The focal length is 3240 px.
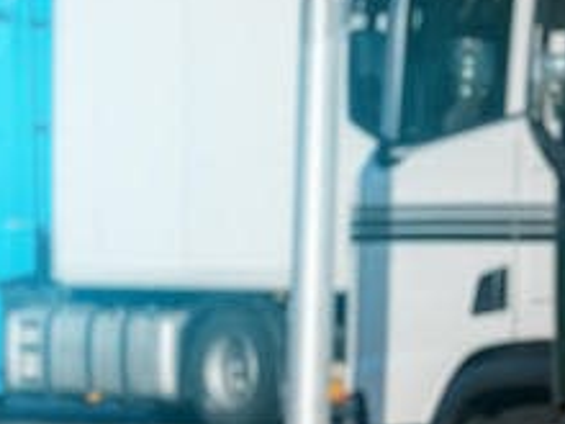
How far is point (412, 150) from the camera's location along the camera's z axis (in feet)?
49.4

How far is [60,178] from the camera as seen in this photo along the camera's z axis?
28.4 meters

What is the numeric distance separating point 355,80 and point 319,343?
2566 millimetres

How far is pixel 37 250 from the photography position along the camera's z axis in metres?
28.7

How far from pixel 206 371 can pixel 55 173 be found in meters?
2.20

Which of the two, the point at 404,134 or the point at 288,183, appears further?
the point at 288,183

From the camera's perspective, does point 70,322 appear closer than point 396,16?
No

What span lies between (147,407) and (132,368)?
128 cm

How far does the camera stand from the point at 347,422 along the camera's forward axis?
15.1m

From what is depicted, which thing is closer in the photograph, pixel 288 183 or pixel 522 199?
pixel 522 199

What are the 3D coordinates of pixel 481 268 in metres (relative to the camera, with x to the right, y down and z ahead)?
(0.90, 0.25, 14.65)

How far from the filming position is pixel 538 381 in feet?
46.4

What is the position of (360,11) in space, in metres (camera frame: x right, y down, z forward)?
(0.37, -0.94, 15.28)

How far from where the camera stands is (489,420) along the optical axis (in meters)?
14.3

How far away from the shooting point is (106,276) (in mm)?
28390

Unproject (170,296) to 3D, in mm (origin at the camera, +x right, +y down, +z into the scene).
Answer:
(-976, 740, 28296)

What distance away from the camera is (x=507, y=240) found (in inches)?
576

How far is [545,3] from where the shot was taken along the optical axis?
34.6 ft

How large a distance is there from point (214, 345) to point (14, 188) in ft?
7.74

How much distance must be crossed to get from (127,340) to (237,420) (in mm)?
1184

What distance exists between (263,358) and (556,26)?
17513 mm
